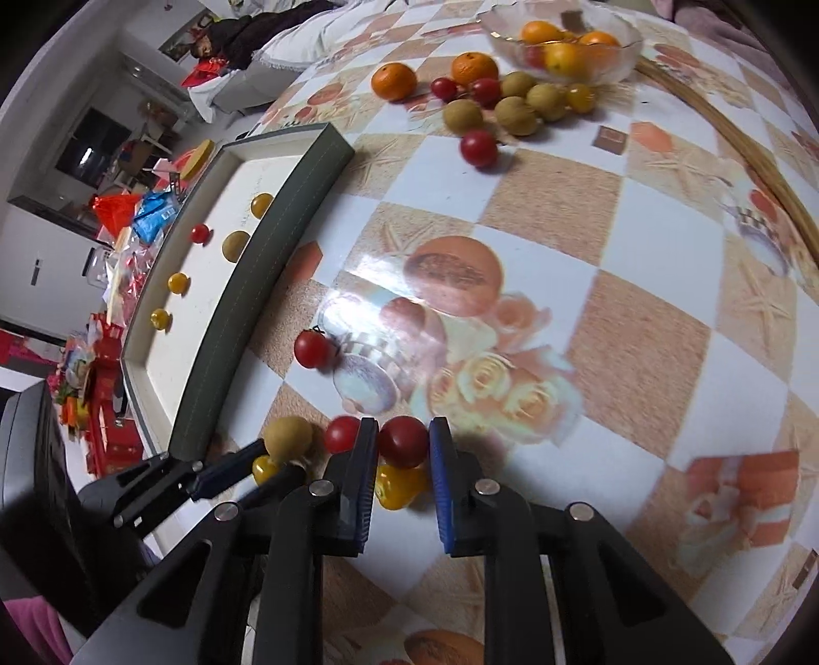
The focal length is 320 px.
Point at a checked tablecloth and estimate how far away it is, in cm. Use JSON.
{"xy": [639, 327], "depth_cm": 10.8}
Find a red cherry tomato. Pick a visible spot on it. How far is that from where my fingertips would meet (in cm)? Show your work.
Where the fingertips would meet: pixel (404, 436), depth ~ 12.9 cm
Red cherry tomato: pixel (402, 441), depth ~ 11.5 cm
Forward = object depth - fingertip depth = 11.5 - 12.9 = -1.4 cm
Right of the fingertips ~ -0.1 cm
Down from the fingertips ~ -0.2 cm
Total distance = sqrt(forward**2 + right**2 + down**2) = sqrt((-1.4)**2 + (-0.1)**2 + (-0.2)**2) = 1.4 cm
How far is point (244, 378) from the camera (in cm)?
20.2
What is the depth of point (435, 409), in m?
0.141
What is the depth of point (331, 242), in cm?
19.3
